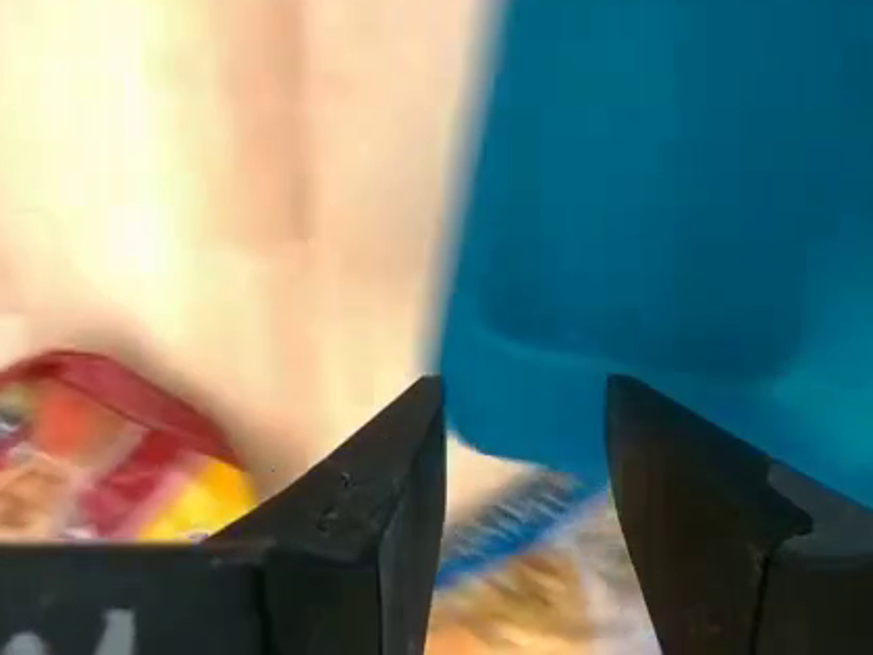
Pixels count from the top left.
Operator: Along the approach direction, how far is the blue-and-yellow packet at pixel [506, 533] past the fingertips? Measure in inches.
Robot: 3.2
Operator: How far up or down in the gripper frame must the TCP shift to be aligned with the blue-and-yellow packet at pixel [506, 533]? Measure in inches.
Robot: down by 3.8
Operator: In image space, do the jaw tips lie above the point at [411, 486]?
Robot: yes
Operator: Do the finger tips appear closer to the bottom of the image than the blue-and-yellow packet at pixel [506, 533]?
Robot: no
